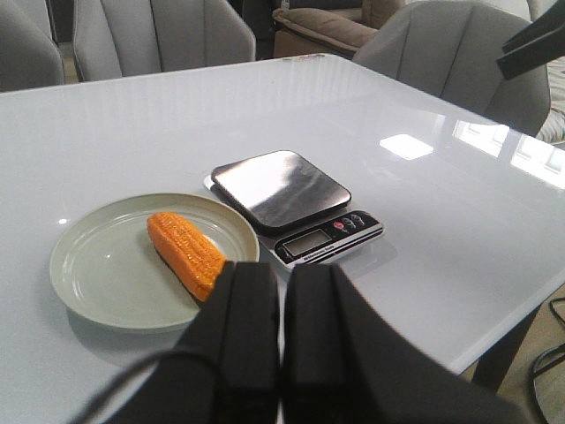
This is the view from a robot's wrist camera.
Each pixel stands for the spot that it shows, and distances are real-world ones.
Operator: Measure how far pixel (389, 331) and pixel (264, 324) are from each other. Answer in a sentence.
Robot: They're about 2.4 cm apart.
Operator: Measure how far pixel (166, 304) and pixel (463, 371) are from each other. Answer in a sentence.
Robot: They're about 27.4 cm apart.
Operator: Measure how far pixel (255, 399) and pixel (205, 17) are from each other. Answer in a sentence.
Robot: They're about 127.4 cm apart.
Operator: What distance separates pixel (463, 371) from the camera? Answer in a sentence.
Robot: Pixel (463, 371) sits about 38.7 cm away.
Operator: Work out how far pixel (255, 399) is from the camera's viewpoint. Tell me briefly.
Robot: Around 7.2 cm.
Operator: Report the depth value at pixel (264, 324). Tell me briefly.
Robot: 8.5 cm.
